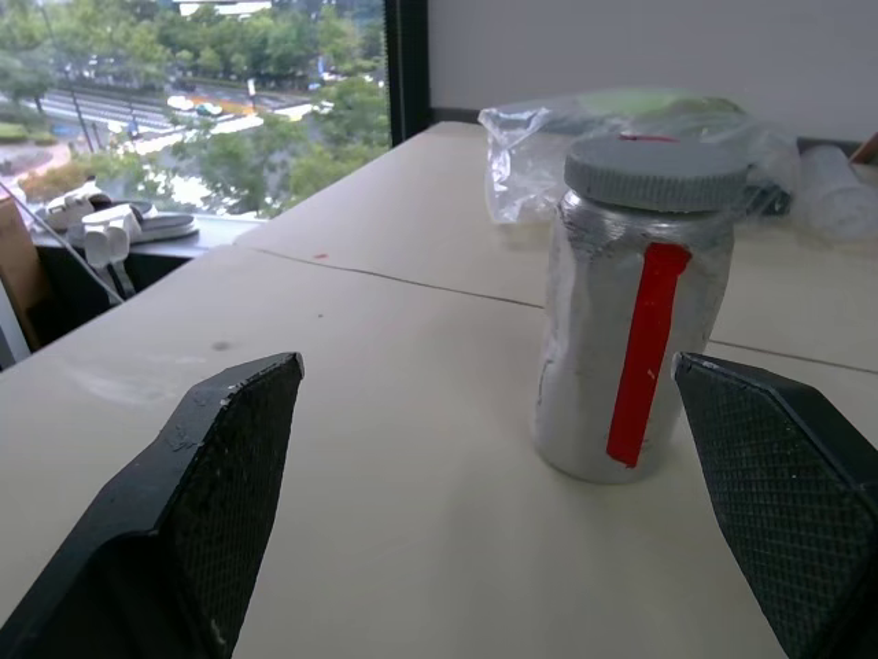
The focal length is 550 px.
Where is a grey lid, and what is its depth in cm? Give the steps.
Pixel: (666, 177)
Edge pixels: (565, 172), (745, 178)
Size in the image = sqrt((745 - 565)**2 + (178 - 172)**2) = 180 px
Actual size ~ 4.5 cm
Depth = focal length * actual size / size in the image = 550 * 4.5 / 180 = 13.8 cm
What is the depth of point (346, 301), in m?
0.281
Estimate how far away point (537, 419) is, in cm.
18.6
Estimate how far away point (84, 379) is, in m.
0.223
